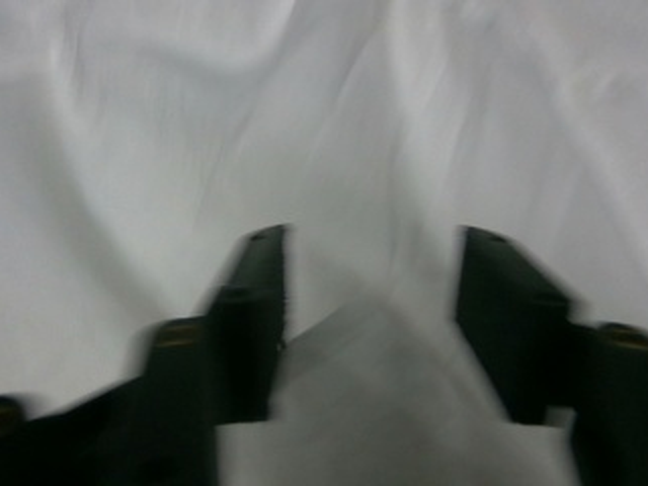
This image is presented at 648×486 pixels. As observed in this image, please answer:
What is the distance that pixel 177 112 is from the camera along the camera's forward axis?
219mm

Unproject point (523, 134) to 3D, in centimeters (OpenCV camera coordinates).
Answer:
(9.6, -5.2, 21.1)

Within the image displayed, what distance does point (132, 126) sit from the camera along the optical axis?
0.703ft

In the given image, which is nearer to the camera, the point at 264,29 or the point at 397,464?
the point at 397,464

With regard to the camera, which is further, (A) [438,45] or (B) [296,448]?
(A) [438,45]

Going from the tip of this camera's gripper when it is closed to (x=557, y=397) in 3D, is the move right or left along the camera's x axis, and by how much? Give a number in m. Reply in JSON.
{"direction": "right", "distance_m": 0.030}

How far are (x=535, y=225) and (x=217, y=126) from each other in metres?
0.153

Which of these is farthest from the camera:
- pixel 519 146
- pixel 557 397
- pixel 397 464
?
pixel 519 146

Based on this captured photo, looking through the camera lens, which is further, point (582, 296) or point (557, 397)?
point (582, 296)

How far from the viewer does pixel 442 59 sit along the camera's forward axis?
0.237 m

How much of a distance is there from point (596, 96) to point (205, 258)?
0.688 ft

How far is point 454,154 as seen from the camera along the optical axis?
205 mm

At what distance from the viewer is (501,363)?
82 millimetres

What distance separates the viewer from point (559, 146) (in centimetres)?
20.7

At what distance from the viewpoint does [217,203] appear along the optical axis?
19.2cm

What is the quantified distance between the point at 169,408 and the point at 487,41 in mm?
257

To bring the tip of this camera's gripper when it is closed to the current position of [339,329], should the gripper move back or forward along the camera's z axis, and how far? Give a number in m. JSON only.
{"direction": "forward", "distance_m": 0.053}

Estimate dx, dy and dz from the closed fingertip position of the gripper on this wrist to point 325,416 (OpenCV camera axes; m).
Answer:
(-0.010, 0.053, 0.039)

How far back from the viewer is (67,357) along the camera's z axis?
6.28 inches

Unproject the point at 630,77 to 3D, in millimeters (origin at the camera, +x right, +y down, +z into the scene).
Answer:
(163, -88, 230)

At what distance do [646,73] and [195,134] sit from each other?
23.8 cm

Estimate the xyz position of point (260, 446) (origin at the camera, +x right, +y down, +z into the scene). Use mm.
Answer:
(-21, 68, 147)

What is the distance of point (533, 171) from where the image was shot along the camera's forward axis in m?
0.200

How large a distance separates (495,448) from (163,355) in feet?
0.410

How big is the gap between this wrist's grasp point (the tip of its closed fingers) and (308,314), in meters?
0.061

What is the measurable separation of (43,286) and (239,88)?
13.0cm

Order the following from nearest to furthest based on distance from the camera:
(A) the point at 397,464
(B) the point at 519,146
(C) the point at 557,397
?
1. (C) the point at 557,397
2. (A) the point at 397,464
3. (B) the point at 519,146
